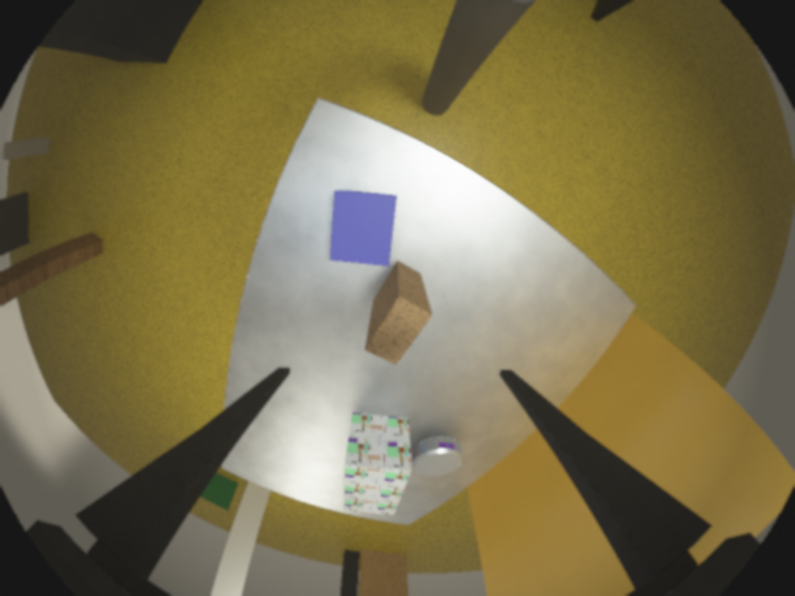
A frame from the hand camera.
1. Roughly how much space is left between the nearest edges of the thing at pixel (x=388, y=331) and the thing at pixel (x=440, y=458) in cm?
about 23.5 cm
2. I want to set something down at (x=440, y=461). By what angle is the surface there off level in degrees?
about 0°
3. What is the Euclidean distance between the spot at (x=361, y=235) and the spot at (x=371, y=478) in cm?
about 30.4 cm
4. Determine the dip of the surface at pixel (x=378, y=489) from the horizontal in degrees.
about 0°
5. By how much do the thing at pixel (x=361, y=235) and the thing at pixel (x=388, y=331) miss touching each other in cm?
about 0.8 cm
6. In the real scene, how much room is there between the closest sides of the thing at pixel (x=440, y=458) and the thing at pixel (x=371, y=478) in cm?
about 2.0 cm
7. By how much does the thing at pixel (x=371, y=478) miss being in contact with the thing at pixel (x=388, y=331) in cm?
about 17.6 cm
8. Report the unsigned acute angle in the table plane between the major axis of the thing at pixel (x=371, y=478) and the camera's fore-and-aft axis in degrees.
about 10°
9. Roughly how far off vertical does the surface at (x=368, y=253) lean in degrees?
about 90°
